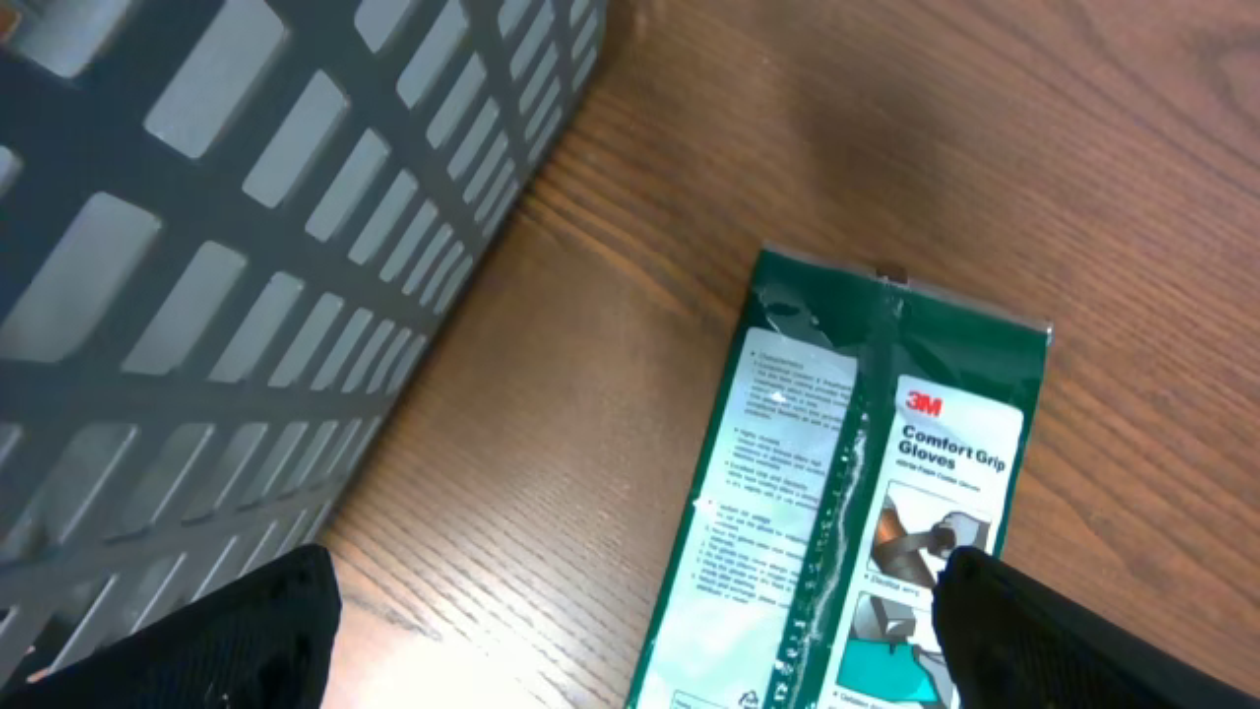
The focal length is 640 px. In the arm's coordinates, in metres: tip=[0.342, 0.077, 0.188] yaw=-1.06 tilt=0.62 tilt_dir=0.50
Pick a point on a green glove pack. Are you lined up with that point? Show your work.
Green glove pack: at (877, 404)
Going straight down, the gripper lands at: (628, 500)
Offset right in the image ~ 0.108 m
Offset up in the image ~ 0.043 m
Image right, in the arm's axes = (cos(yaw), sin(yaw)) = (cos(-1.06), sin(-1.06)) = (0.489, -0.872)
Image up, in the arm's axes = (-sin(yaw), cos(yaw)) = (0.872, 0.489)
Move = offset right * image right + offset up * image up = 0.108 * (0.489, -0.872) + 0.043 * (0.872, 0.489) = (0.090, -0.073) m
Target = tip + move = (0.342, 0.077) + (0.090, -0.073) = (0.432, 0.004) m
Distance to move = sqrt(0.090**2 + (-0.073)**2) = 0.116 m
Lined up (within 0.02 m)? 0.116 >= 0.02, so no
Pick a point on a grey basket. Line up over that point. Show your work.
Grey basket: at (272, 154)
Going straight down, the gripper lands at: (628, 500)
Offset right in the image ~ -0.064 m
Offset up in the image ~ 0.072 m
Image right, in the arm's axes = (cos(yaw), sin(yaw)) = (cos(-1.06), sin(-1.06)) = (0.489, -0.872)
Image up, in the arm's axes = (-sin(yaw), cos(yaw)) = (0.872, 0.489)
Move = offset right * image right + offset up * image up = -0.064 * (0.489, -0.872) + 0.072 * (0.872, 0.489) = (0.031, 0.091) m
Target = tip + move = (0.342, 0.077) + (0.031, 0.091) = (0.373, 0.168) m
Distance to move = sqrt(0.031**2 + 0.091**2) = 0.096 m
Already lined up (within 0.02 m)? 0.096 >= 0.02, so no
